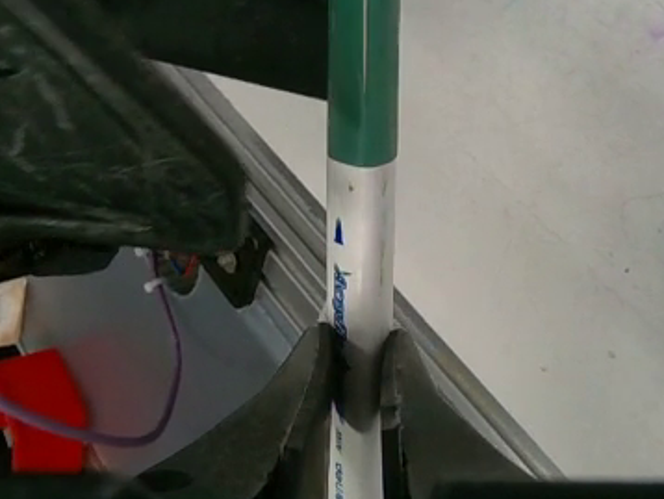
Find the difference in distance from the camera, pixel (208, 297) versus pixel (503, 60).
=> Estimated 266 millimeters.
Find the difference in distance from the camera, pixel (479, 314) versus pixel (466, 431).
=> Estimated 257 millimeters.
Find the difference in distance from the camera, pixel (514, 17) versus pixel (655, 45).
=> Estimated 43 millimeters.
Find the depth of the pen at (358, 243).
=> It's 132 millimeters away.
What's the distance to pixel (251, 249) from the camera position?
=> Estimated at 488 millimeters.
Estimate, in the real 3D scene, the distance from pixel (479, 314) to the pen at (358, 243).
=> Somewhere around 229 millimeters.
